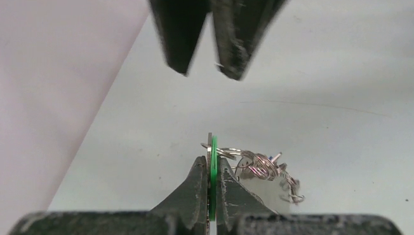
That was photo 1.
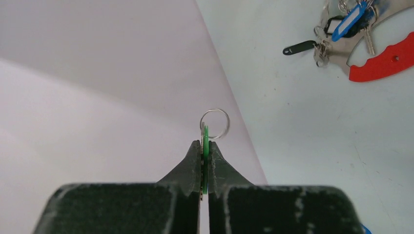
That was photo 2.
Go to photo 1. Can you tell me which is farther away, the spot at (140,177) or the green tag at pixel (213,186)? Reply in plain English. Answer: From the camera's viewpoint, the farther of the spot at (140,177) and the green tag at pixel (213,186) is the spot at (140,177).
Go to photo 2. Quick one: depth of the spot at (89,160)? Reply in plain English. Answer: The spot at (89,160) lies at roughly 59.7 cm from the camera.
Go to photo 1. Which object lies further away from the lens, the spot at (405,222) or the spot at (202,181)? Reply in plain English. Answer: Between the spot at (405,222) and the spot at (202,181), the object deeper in the scene is the spot at (405,222).
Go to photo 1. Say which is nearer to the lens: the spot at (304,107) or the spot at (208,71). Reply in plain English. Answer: Depth-wise, of the spot at (304,107) and the spot at (208,71), the nearer is the spot at (304,107).
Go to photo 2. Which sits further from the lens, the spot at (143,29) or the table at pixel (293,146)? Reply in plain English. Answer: Between the table at pixel (293,146) and the spot at (143,29), the object deeper in the scene is the spot at (143,29).
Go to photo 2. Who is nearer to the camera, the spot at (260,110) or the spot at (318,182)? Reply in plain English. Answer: Of the spot at (260,110) and the spot at (318,182), the one in front from the camera's view is the spot at (318,182).
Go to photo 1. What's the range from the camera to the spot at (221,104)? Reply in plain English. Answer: Relative to the camera, the spot at (221,104) sits at a depth of 50.4 cm.
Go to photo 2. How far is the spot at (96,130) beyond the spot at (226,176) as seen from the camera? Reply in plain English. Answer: Compared with the spot at (226,176), the spot at (96,130) is farther from the lens by 53.0 cm.
